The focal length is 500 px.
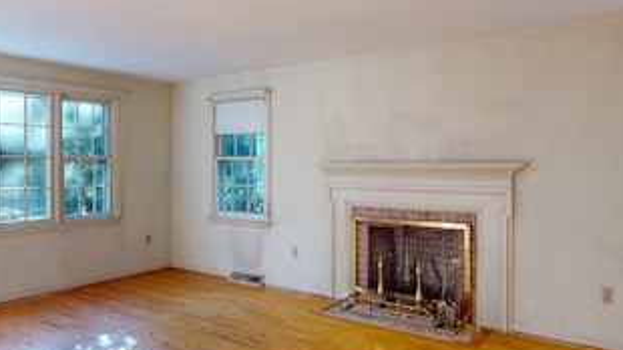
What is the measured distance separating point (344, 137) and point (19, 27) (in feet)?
9.57

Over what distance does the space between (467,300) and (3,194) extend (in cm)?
448

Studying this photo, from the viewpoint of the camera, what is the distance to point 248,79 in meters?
5.66

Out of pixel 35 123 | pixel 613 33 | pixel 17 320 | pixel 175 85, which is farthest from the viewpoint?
pixel 175 85

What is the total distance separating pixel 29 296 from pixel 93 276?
0.71 m

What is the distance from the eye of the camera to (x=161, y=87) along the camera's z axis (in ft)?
20.7

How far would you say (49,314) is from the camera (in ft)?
14.8

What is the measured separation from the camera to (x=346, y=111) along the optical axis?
16.3 feet

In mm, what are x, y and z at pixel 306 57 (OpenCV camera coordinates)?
(-51, -1176, 4940)

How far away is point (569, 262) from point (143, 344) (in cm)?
326

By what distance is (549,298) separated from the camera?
390cm

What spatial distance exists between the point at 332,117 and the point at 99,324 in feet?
9.25

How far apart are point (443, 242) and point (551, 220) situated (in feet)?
3.11

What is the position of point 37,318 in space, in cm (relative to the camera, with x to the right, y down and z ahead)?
(-238, 124, 439)

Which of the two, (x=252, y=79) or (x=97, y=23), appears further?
(x=252, y=79)

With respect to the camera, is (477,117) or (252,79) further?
(252,79)

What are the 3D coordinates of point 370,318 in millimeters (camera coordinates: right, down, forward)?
(512, 1234, 4364)

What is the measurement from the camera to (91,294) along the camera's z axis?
5.17 meters

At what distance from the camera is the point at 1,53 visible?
4.72 meters

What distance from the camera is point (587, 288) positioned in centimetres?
374

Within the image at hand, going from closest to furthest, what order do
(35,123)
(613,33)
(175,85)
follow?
(613,33)
(35,123)
(175,85)

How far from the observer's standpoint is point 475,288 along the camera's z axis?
13.9 ft

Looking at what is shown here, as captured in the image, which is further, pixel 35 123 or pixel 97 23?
pixel 35 123
